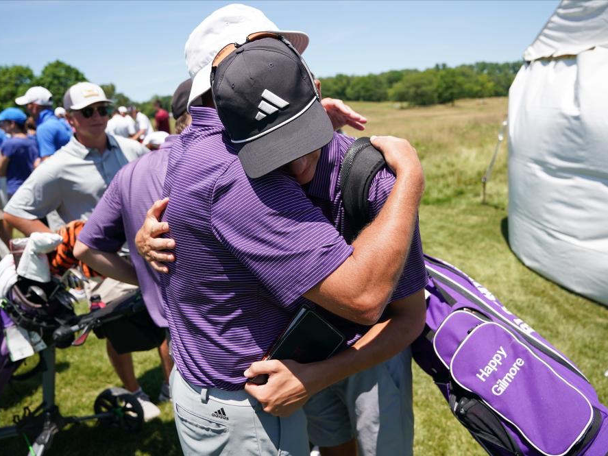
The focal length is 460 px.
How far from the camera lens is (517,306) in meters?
4.99

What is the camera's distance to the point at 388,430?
186 centimetres

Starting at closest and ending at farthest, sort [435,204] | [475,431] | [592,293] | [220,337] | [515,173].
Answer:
[220,337] → [475,431] → [592,293] → [515,173] → [435,204]

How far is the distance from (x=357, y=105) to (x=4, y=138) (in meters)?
58.1

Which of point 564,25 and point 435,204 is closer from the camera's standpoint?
point 564,25

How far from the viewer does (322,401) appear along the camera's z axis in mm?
1983

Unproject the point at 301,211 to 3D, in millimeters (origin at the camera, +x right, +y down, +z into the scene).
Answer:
(-6, -40, 1131)

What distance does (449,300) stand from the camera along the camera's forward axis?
6.56ft

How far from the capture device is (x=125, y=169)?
2348 millimetres

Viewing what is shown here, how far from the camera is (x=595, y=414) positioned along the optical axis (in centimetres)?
166

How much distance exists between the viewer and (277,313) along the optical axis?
54.6 inches

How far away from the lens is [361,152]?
1348mm

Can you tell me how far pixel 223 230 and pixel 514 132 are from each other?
5.87 m

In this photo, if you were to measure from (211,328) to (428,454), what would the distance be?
2.35 m

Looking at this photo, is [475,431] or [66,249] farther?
[66,249]

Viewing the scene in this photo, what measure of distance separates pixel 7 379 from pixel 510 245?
618 centimetres

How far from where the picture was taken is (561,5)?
5212 mm

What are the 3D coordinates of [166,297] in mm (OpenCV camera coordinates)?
(-474, 238, 1602)

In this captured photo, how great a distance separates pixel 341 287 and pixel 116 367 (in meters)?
3.20

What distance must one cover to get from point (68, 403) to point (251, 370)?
3.38 meters

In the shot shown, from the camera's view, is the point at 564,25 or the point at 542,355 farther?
the point at 564,25

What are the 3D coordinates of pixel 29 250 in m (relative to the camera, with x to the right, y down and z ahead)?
(-1.41, 0.12, 2.40)

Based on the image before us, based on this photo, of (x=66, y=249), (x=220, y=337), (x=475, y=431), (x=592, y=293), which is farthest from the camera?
(x=592, y=293)
